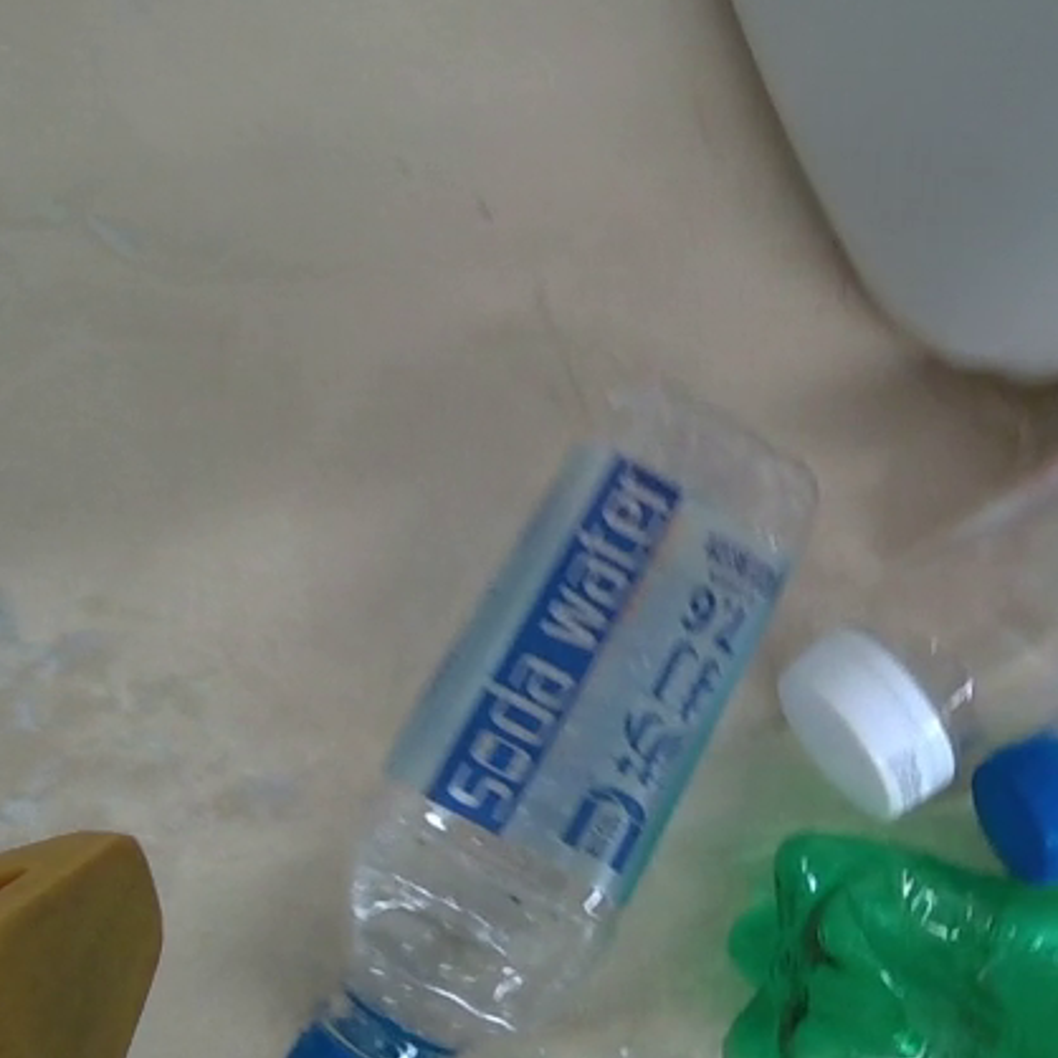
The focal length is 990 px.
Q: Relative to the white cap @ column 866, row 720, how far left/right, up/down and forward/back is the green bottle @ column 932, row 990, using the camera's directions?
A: 12 millimeters right / 54 millimeters down / 4 millimeters back
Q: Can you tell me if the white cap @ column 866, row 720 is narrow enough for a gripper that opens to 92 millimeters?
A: Yes
